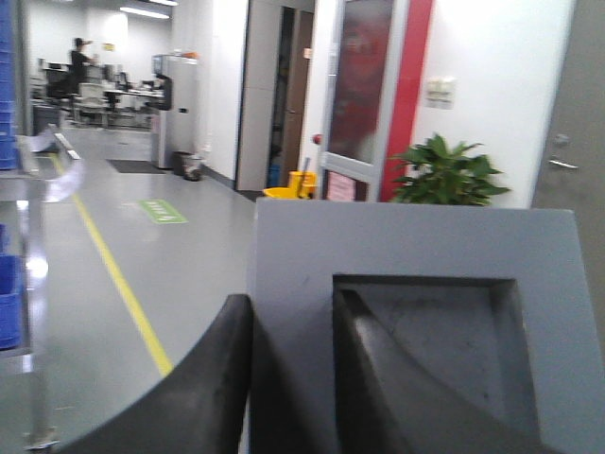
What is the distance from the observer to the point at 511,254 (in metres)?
0.14

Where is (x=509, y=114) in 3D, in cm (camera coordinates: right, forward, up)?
(113.4, 246.7, 48.0)

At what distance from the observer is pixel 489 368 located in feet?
0.45

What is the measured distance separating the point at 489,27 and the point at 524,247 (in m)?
2.82

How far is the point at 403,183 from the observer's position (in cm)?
296.5

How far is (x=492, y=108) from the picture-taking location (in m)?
2.56

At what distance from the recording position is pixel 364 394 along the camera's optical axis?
0.09m

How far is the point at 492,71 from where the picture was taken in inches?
100.57

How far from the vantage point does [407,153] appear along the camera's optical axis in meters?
2.54

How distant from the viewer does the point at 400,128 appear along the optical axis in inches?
116.22

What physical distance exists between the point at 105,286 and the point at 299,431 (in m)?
2.66

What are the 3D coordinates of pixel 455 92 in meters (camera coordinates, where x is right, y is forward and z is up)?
(0.949, 2.756, 0.670)

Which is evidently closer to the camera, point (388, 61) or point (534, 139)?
point (534, 139)

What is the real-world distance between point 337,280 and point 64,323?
232.5cm

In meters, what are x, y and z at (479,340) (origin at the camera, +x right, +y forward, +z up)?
(0.055, 0.140, -0.040)

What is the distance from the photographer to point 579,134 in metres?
2.18

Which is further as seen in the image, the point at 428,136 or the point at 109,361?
the point at 428,136

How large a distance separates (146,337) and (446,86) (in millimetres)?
2157

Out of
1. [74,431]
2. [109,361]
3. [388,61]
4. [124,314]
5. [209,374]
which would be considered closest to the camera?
[209,374]

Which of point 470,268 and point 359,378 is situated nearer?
point 359,378

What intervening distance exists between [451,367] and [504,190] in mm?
2512

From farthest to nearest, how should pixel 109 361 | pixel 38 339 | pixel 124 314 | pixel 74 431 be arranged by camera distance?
1. pixel 124 314
2. pixel 109 361
3. pixel 74 431
4. pixel 38 339

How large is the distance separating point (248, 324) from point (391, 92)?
2.92m
